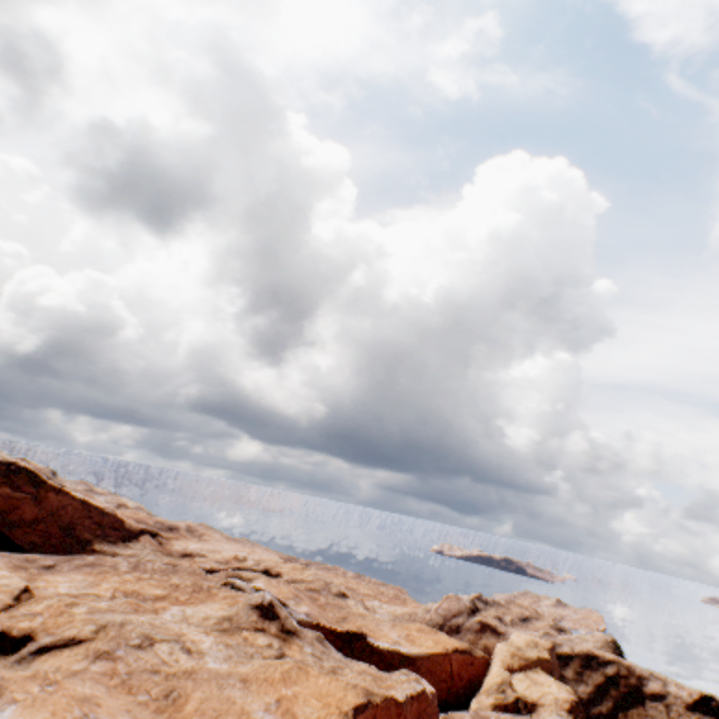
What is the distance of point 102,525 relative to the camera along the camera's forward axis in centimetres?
7028

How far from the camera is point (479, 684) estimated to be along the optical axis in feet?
204

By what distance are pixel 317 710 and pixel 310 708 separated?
45 cm

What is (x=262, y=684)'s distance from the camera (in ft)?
114

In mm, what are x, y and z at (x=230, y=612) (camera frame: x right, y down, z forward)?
(-10854, 21537, 50139)

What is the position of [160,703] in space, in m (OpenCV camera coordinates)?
(-10.63, 18.48, 31.73)

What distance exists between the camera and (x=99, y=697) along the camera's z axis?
94.1ft

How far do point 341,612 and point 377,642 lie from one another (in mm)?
9991

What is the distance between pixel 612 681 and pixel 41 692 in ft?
205

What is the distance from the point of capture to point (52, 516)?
64838 millimetres

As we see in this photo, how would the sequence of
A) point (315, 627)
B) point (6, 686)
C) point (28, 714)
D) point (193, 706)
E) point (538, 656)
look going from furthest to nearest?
point (538, 656) → point (315, 627) → point (193, 706) → point (6, 686) → point (28, 714)

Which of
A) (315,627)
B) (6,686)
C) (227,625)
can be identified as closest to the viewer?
(6,686)

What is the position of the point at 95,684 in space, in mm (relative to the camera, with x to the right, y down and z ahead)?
(-13277, 16469, 29935)

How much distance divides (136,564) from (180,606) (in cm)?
828

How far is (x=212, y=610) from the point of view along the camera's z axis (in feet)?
167

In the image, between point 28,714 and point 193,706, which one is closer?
point 28,714

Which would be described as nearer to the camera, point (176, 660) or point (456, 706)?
point (176, 660)

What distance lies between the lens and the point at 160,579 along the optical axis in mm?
55089

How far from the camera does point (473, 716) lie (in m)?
49.1

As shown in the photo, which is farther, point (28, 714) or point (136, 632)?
point (136, 632)

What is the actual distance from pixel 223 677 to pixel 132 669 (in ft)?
17.1

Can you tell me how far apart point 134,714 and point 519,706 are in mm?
40176

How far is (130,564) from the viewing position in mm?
56262
